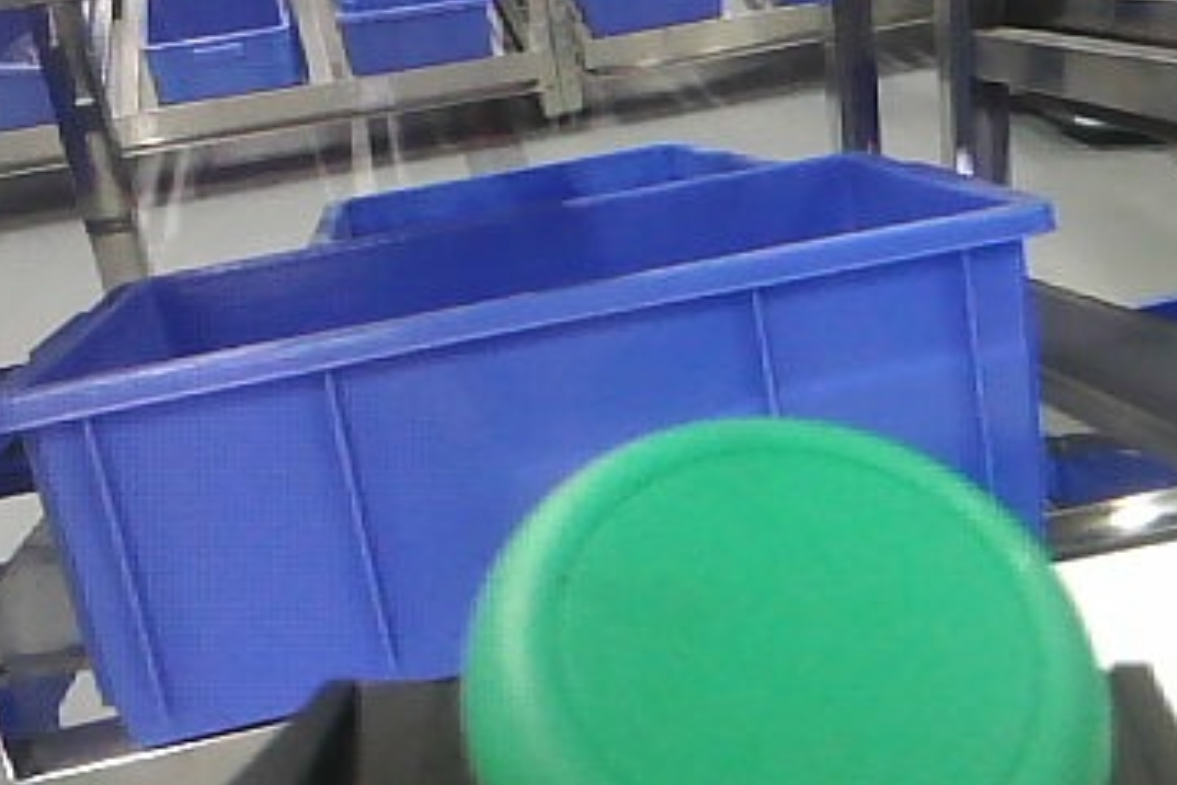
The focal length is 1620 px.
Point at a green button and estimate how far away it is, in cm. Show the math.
Position in the image: (790, 707)
Endpoints: (465, 709), (1106, 709)
Size in pixels = 1106 - 465 = 641 px
Physical size: about 3.4 cm
Depth = focal length * physical size / size in pixels = 1620 * 3.4 / 641 = 8.6 cm
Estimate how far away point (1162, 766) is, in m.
0.10
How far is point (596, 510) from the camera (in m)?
0.09
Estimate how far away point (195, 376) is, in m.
0.68
